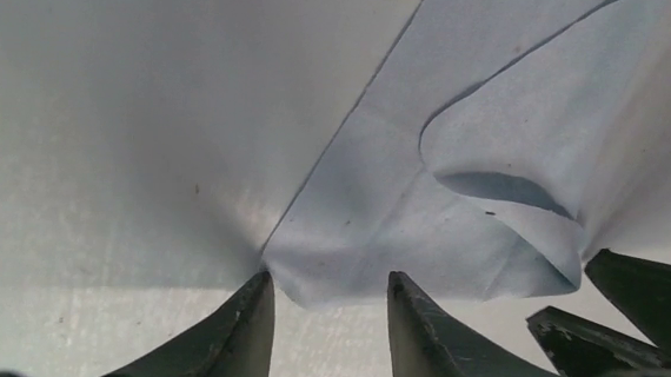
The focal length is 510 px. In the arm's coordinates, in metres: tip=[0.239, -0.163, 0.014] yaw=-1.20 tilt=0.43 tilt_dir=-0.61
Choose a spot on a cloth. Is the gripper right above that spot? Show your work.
Cloth: at (437, 199)
Where the gripper would land: (319, 264)
Offset right in the image ≈ 0.039 m
Offset up in the image ≈ 0.015 m
Image right, in the arm's axes = (cos(yaw), sin(yaw)) = (cos(-1.20), sin(-1.20)) = (0.362, -0.932)
Image up, in the arm's axes = (-sin(yaw), cos(yaw)) = (0.932, 0.362)
Move = offset right * image right + offset up * image up = 0.039 * (0.362, -0.932) + 0.015 * (0.932, 0.362) = (0.028, -0.031) m
New position = tip + move = (0.239, -0.163) + (0.028, -0.031) = (0.267, -0.194) m
Distance to move = sqrt(0.028^2 + (-0.031)^2) = 0.042 m
Lined up (within 0.02 m)? 0.042 >= 0.02, so no
